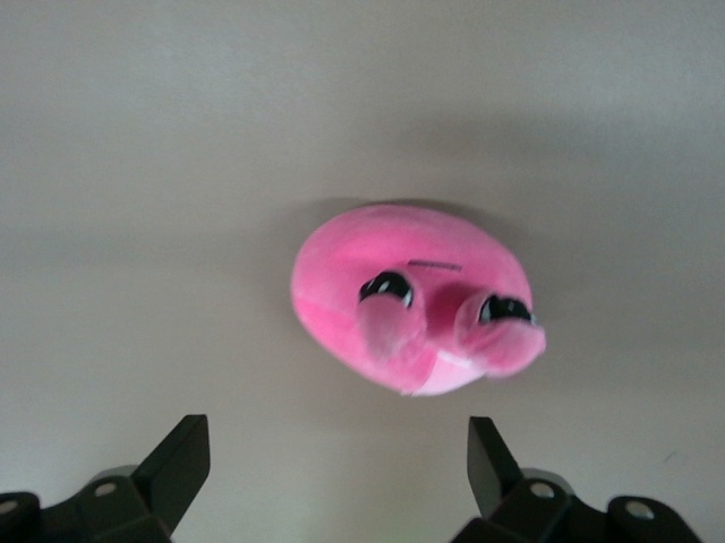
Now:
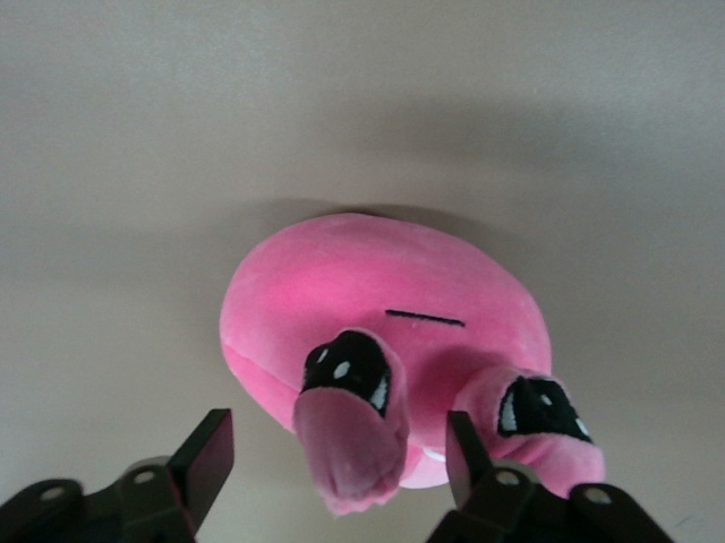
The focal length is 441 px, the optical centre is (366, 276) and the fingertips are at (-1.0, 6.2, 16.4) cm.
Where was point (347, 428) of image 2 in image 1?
[389, 313]
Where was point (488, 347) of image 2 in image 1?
[477, 282]
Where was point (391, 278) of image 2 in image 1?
[411, 241]
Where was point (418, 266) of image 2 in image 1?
[429, 233]
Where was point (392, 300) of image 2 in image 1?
[412, 255]
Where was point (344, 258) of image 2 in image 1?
[379, 230]
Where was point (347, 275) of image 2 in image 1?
[381, 241]
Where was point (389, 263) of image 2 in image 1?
[409, 231]
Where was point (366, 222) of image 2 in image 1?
[392, 209]
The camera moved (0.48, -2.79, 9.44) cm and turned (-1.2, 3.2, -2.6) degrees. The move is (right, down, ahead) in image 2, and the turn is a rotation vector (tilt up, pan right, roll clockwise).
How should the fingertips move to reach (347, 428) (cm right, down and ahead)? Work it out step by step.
Same point in image 1: (389, 313)
Lens distortion: small
Corrected for the turn = (389, 313) rotated by (1.2, -3.2, 2.6) degrees = (363, 304)
Parallax in y = 304 - 428 = -124 px
Pixels from centre = 304 - 276 = 28 px
Depth = (focal length * move down - pixels from centre * move ahead) / parallax = (441 * (-2.79) - 28 * 9.44) / (-124) = (-1230.39 - 264.32) / (-124) = -1494.71 / (-124) = 12.1 cm
Right of the camera = (x - centre x) * depth / focal length = (347 - 366) * 12.1 / 441 = -0.5 cm
Down from the camera = (y - centre y) * depth / focal length = (428 - 276) * 12.1 / 441 = 4.2 cm
From the fingertips = (right, down, depth) - fingertips = (-0.5, 4.2, 12.1) - (-1.0, 6.2, 16.4) = (0.5, -2.0, -4.3) cm
Between the fingers? no
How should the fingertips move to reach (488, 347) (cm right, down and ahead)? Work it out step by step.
Same point in image 1: (477, 282)
Lens distortion: small
Corrected for the turn = (477, 282) rotated by (1.2, -3.2, 2.6) degrees = (451, 277)
Parallax in y = 277 - 347 = -70 px
Pixels from centre = 277 - 276 = 1 px
Depth = (focal length * move down - pixels from centre * move ahead) / parallax = (441 * (-2.79) - 1 * 9.44) / (-70) = (-1230.39 - 9.44) / (-70) = -1239.83 / (-70) = 17.7 cm
Right of the camera = (x - centre x) * depth / focal length = (488 - 366) * 17.7 / 441 = 4.9 cm
Down from the camera = (y - centre y) * depth / focal length = (347 - 276) * 17.7 / 441 = 2.8 cm
From the fingertips = (right, down, depth) - fingertips = (4.9, 2.8, 17.7) - (-1.0, 6.2, 16.4) = (5.9, -3.4, 1.3) cm
Between the fingers? no
